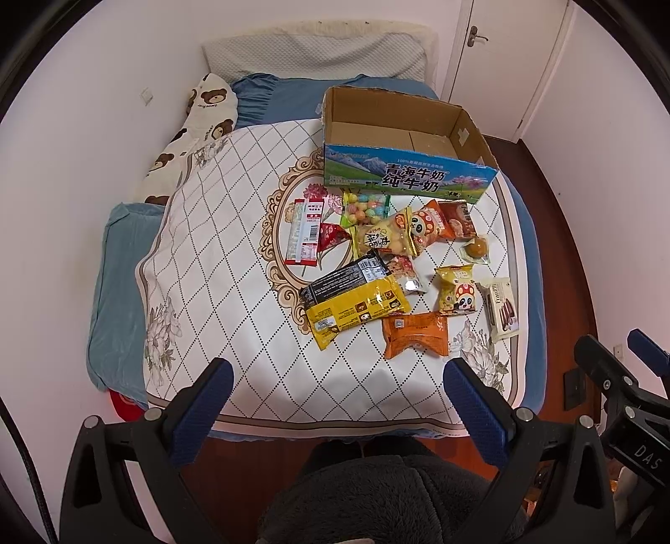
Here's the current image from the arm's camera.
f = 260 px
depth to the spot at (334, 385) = 40.6 cm
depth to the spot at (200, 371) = 41.4 cm
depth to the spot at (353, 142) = 53.7 cm
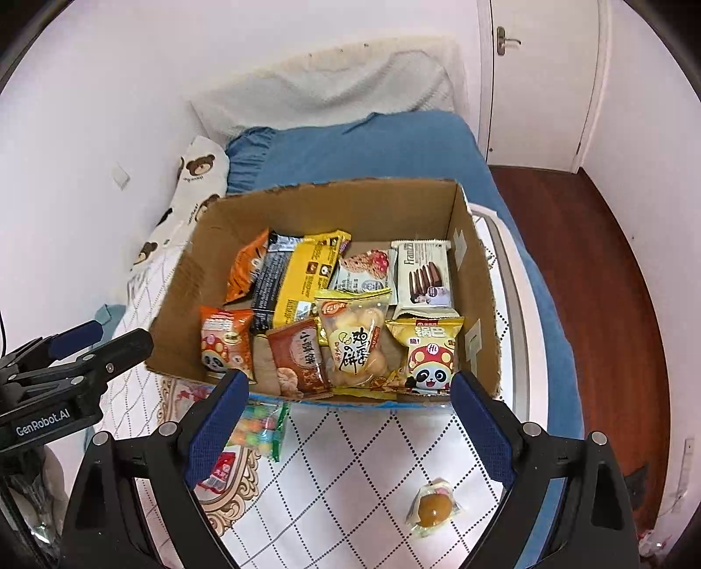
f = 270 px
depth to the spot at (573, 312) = 96.2 cm
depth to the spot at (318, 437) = 26.7 cm
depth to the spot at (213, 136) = 131.7 cm
